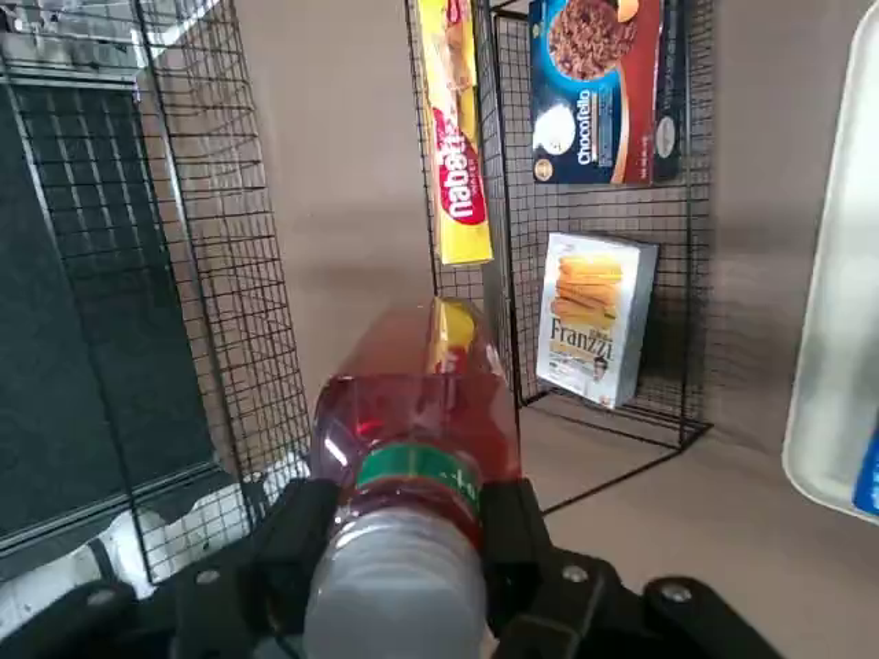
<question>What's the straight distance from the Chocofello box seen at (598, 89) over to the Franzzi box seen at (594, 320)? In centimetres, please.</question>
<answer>20.0 centimetres</answer>
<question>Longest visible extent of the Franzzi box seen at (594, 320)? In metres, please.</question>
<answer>0.159 metres</answer>
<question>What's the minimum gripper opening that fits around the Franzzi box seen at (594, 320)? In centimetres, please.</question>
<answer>10.2 centimetres</answer>
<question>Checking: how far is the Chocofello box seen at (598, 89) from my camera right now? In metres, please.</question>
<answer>0.431 metres</answer>
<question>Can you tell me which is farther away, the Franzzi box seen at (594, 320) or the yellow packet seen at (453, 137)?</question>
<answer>The Franzzi box</answer>
